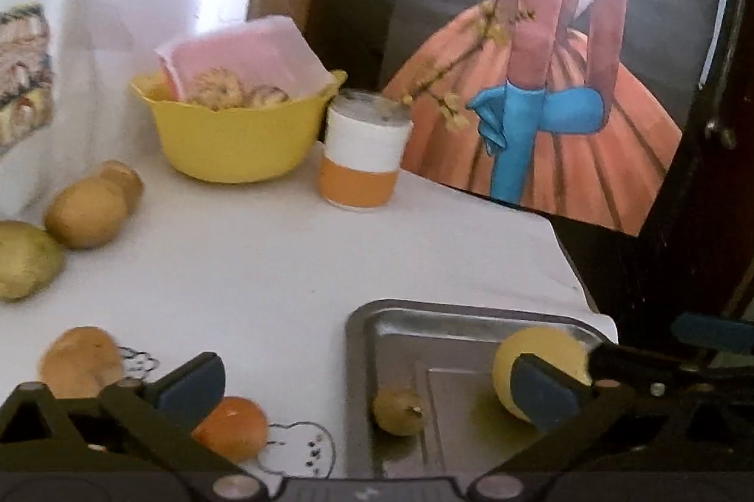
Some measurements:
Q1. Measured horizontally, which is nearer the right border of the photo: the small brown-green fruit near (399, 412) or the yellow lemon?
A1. The yellow lemon.

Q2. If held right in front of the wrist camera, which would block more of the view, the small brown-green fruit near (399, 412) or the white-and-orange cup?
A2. The white-and-orange cup.

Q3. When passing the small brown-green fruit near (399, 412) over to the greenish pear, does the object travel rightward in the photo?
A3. No.

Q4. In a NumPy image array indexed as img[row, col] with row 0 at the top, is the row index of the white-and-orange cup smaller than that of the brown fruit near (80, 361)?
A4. Yes.

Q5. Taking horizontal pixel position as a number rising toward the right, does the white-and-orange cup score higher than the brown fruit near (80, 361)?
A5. Yes.

